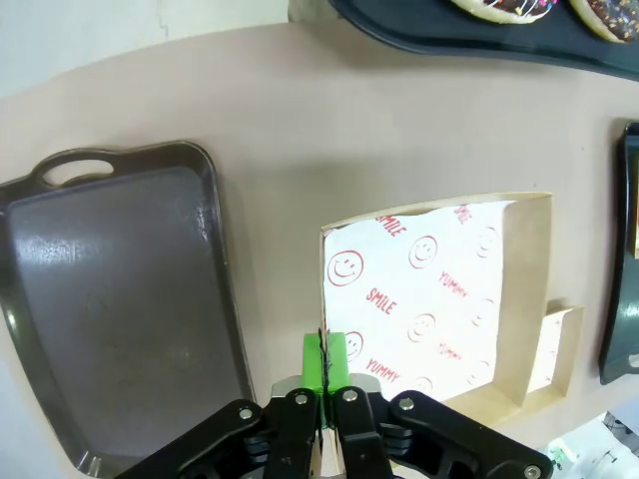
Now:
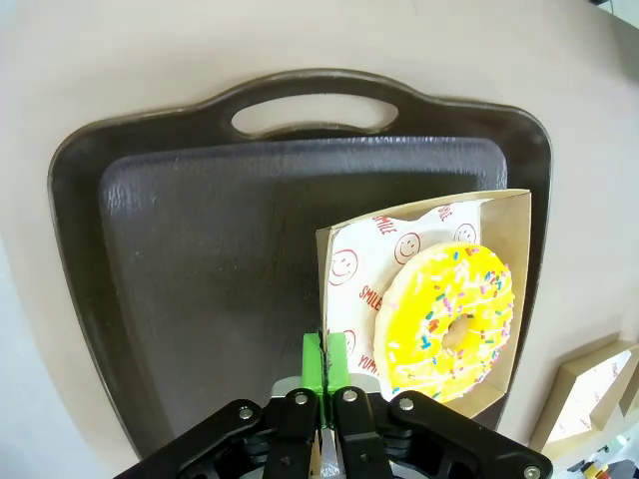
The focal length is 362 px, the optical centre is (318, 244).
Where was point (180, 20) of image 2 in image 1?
[30, 129]
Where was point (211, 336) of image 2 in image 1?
[55, 299]
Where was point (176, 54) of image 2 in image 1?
[29, 147]
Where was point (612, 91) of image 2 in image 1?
[334, 92]
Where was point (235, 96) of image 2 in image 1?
[36, 170]
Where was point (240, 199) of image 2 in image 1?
[57, 220]
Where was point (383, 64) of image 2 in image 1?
[115, 134]
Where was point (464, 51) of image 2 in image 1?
[164, 110]
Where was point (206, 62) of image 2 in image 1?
[40, 150]
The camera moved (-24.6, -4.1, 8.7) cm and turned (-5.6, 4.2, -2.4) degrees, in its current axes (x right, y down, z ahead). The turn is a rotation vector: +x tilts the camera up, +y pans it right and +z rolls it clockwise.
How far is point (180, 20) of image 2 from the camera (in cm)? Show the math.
Same point in image 1: (30, 129)
Lens distortion: too large to triangulate
Depth by eye ≈ 15.8 cm
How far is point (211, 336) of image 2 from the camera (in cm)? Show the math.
Same point in image 1: (55, 299)
Lens distortion: too large to triangulate
Depth by eye ≈ 21.4 cm
